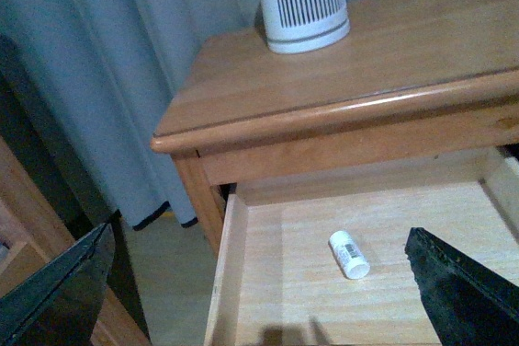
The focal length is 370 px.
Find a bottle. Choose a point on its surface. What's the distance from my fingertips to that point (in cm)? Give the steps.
Where the fingertips would meet: at (257, 240), depth ≈ 10.2 cm
Bottle: at (348, 256), depth ≈ 44.0 cm
Forward = object depth - fingertip depth = 44.0 - 10.2 = 33.8 cm
Right of the fingertips ≈ 13.9 cm
Down from the fingertips ≈ 9.1 cm
Total distance = sqrt(forward^2 + right^2 + down^2) = sqrt(33.8^2 + 13.9^2 + 9.1^2) = 37.7 cm
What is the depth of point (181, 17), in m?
0.714
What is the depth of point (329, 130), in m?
0.410
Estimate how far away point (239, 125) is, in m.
0.410
